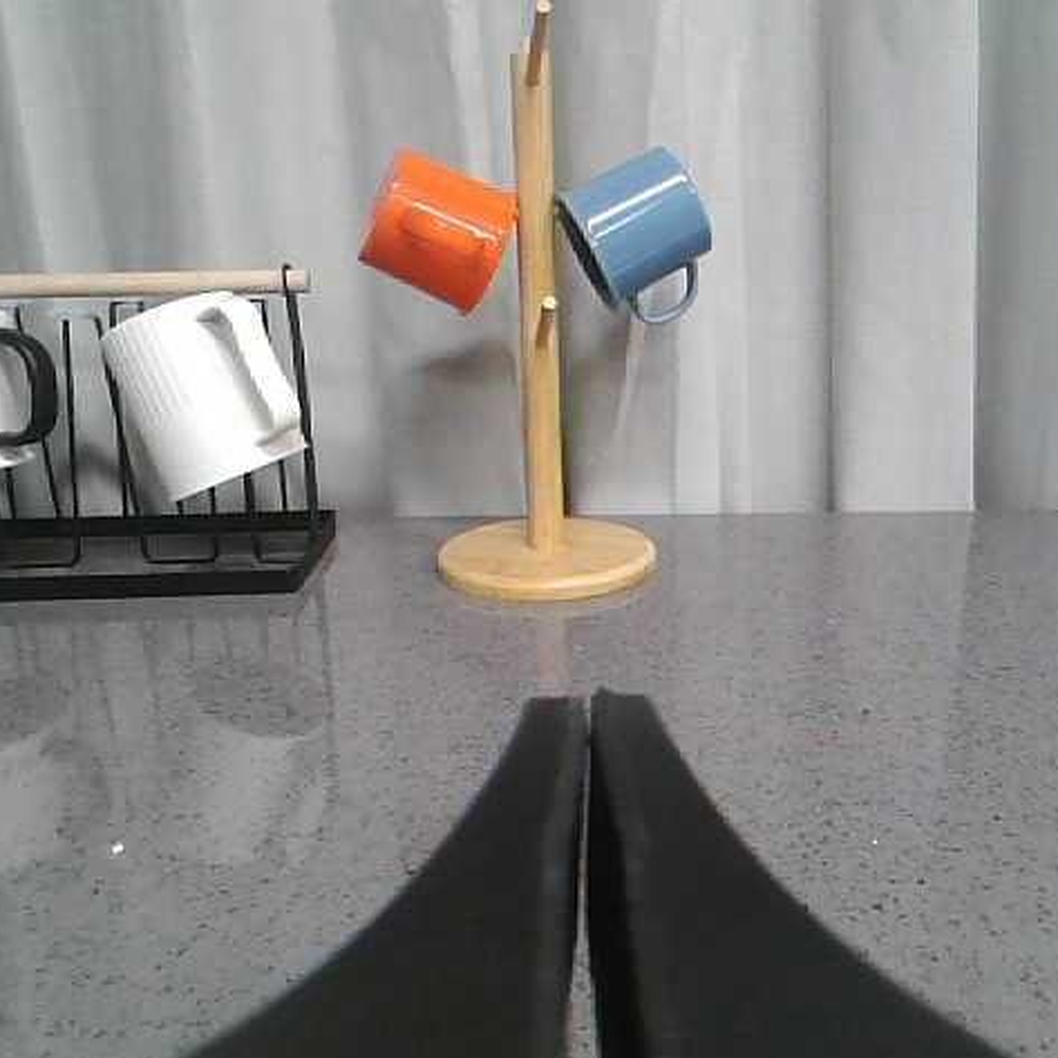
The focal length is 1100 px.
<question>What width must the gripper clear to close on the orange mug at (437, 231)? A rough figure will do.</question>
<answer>It's about 0.07 metres across.</answer>
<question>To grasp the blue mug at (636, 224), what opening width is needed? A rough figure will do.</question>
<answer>0.07 metres, roughly.</answer>
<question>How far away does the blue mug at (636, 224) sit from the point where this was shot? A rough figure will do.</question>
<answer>It's 0.62 metres away.</answer>
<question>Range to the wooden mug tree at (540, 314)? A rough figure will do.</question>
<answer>Roughly 0.62 metres from the viewpoint.</answer>
